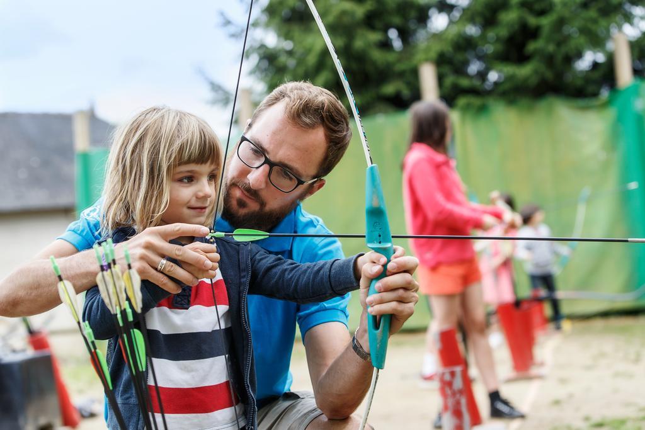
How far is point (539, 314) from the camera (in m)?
5.14
